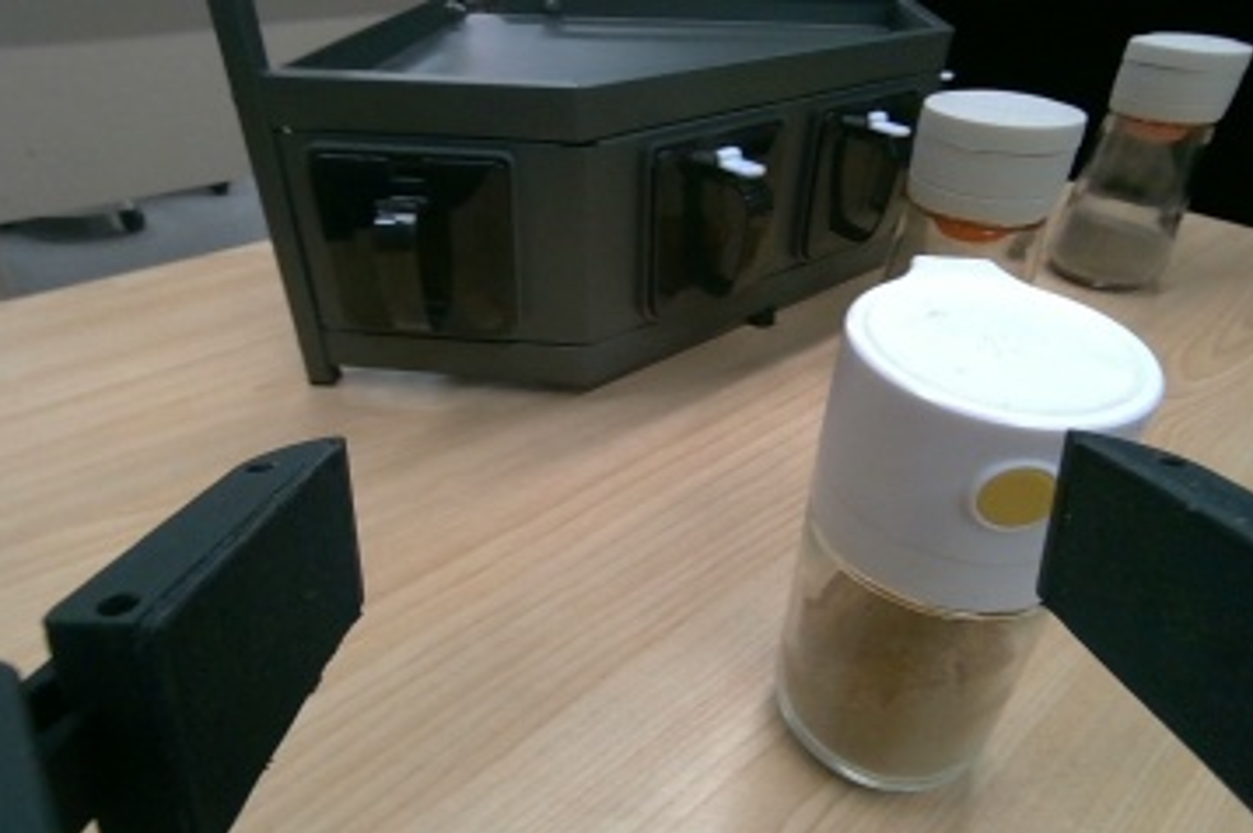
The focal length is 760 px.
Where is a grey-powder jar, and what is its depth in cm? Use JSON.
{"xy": [1146, 159], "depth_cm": 41.4}
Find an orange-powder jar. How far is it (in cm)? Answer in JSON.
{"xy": [985, 166], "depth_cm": 26.8}
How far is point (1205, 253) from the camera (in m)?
0.538
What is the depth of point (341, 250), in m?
0.325
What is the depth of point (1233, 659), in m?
0.073
